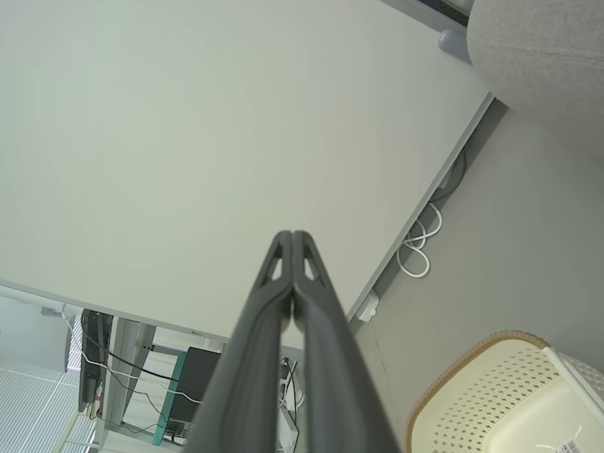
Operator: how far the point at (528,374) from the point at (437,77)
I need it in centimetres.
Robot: It's about 56.9 centimeters.
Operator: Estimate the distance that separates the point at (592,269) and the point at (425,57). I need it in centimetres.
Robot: My estimate is 48.3 centimeters.
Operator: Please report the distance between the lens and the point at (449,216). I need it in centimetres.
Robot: That's 78.3 centimeters.
